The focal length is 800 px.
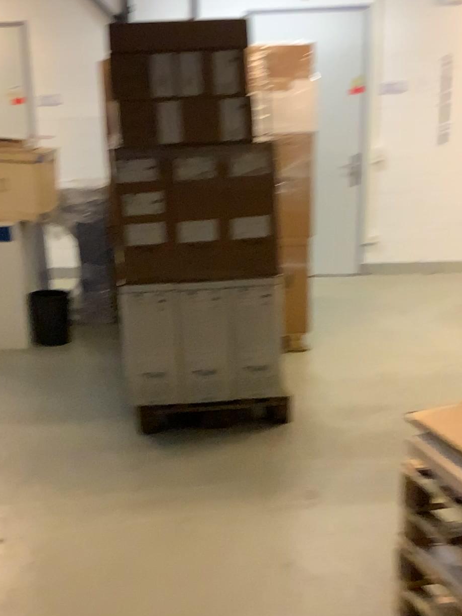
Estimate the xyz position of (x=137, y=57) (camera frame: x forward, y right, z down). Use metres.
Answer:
(3.60, -0.41, -1.10)

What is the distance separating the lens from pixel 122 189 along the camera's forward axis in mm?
3738

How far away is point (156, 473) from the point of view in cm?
351

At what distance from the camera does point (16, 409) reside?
4346mm

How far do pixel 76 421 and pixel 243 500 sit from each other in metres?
1.26

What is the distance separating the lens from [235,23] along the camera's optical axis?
3.65 meters

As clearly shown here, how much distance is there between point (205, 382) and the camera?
3.94 m

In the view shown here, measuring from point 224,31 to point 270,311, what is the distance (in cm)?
128

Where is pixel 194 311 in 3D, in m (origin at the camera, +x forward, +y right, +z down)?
(3.87, -0.18, 0.02)

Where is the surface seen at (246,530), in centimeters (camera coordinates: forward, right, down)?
(302, 6, 85)

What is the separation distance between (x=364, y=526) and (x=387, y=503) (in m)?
0.23

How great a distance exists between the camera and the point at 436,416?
2.36 metres

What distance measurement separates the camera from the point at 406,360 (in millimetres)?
4899

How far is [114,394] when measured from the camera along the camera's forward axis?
454 cm

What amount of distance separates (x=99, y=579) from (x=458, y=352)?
2.95 meters

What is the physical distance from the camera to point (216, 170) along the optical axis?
377 centimetres
